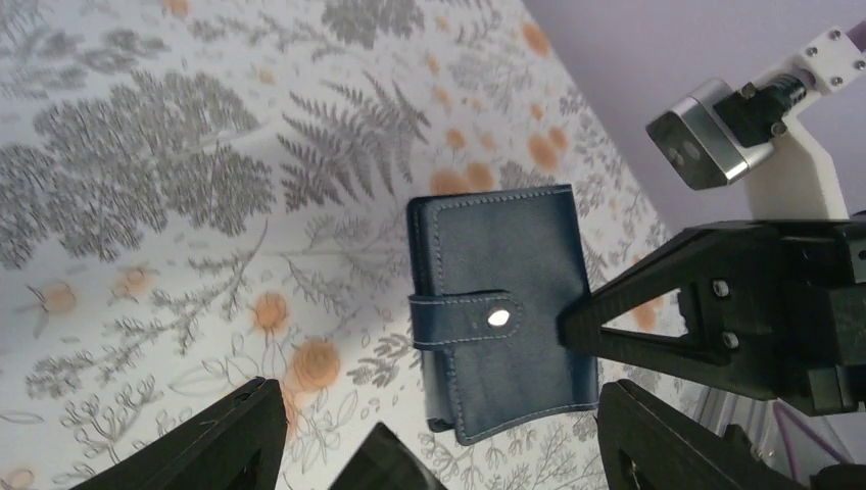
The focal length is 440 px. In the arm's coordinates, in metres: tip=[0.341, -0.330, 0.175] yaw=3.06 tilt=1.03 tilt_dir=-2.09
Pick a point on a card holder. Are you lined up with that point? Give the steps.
Card holder: pixel (494, 240)
Spot straight below the gripper: (253, 435)
Offset right in the picture ≈ 0.056 m
Offset up in the picture ≈ 0.072 m
Picture right, in the arm's axes = (cos(yaw), sin(yaw)) = (cos(3.06), sin(3.06)) = (-0.997, 0.082)
Picture up, in the arm's axes = (-sin(yaw), cos(yaw)) = (-0.082, -0.997)
Move = offset right * picture right + offset up * picture up = 0.056 * (-0.997, 0.082) + 0.072 * (-0.082, -0.997) = (-0.062, -0.067) m
New position = tip + move = (0.341, -0.330) + (-0.062, -0.067) = (0.279, -0.397) m
Distance to move = sqrt((-0.062)^2 + (-0.067)^2) = 0.091 m
Lined up (within 0.02 m)? 0.091 >= 0.02, so no
